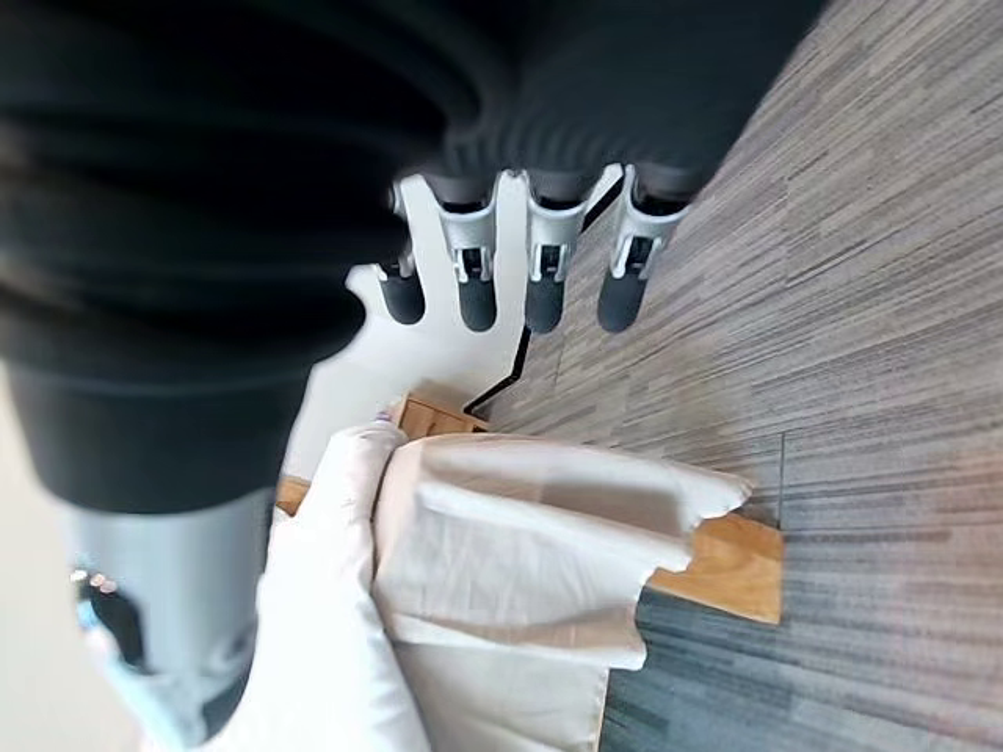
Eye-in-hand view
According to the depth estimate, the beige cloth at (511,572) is 20.2 inches from the camera.
